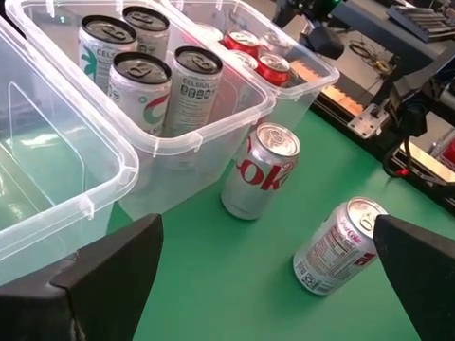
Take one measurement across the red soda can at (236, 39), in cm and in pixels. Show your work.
Real span ≈ 5.7 cm
Edges: (225, 36), (258, 46)
Span in the image = √((258 - 225)² + (46 - 36)²) = 34 px
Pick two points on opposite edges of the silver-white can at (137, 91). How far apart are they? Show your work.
Real span ≈ 5.4 cm
Edges: (110, 85), (168, 98)
Span in the image = √((168 - 110)² + (98 - 85)²) = 59 px
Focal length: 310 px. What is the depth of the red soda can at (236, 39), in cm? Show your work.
Depth = focal length × real span / span in the image = 310 × 5.7 / 34 = 52.0 cm
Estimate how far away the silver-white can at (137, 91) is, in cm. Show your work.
Depth = focal length × real span / span in the image = 310 × 5.4 / 59 = 28.4 cm
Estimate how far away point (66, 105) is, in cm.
24.8
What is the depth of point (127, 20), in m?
0.34
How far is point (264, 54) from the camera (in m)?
0.50
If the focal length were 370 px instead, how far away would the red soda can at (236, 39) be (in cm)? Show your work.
Depth = focal length × real span / span in the image = 370 × 5.7 / 34 = 62.0 cm
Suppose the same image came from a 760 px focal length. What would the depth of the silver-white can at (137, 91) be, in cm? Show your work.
Depth = focal length × real span / span in the image = 760 × 5.4 / 59 = 69.6 cm
